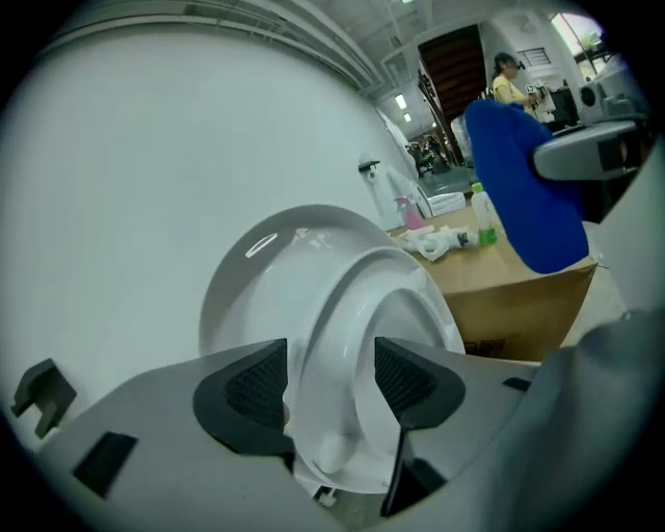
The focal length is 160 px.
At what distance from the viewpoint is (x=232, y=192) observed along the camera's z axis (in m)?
0.43

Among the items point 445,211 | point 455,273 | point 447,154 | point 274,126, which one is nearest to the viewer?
point 455,273

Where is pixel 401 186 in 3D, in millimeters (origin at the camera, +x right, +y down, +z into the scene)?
(759, -849, 1521)

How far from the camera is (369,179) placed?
114.7 centimetres

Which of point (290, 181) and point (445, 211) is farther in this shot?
point (445, 211)

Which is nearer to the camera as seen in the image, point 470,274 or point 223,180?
point 470,274

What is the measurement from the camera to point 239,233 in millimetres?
430

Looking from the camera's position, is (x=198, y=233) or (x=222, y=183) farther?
(x=222, y=183)

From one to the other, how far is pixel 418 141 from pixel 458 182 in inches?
78.13

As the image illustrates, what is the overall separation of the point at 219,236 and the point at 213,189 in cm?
15.6

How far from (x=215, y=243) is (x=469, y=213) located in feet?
3.44

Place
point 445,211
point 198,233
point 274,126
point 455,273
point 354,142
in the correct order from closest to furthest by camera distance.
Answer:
point 198,233 → point 455,273 → point 274,126 → point 354,142 → point 445,211

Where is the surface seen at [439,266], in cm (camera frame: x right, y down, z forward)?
(36.0, 0.8, 46.6)

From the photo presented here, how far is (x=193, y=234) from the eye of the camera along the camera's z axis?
0.34 m

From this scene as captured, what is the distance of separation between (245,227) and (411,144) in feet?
18.65

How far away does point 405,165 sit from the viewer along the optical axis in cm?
268.4

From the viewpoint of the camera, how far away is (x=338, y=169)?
891 mm

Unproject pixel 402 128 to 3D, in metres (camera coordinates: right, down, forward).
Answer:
(2.120, -4.091, 3.574)

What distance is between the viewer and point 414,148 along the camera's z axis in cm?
393.1

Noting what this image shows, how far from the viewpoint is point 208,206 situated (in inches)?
14.64

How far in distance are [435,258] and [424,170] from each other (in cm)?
522.6

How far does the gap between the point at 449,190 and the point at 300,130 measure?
390.5 centimetres

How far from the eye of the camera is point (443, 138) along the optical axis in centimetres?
338.7
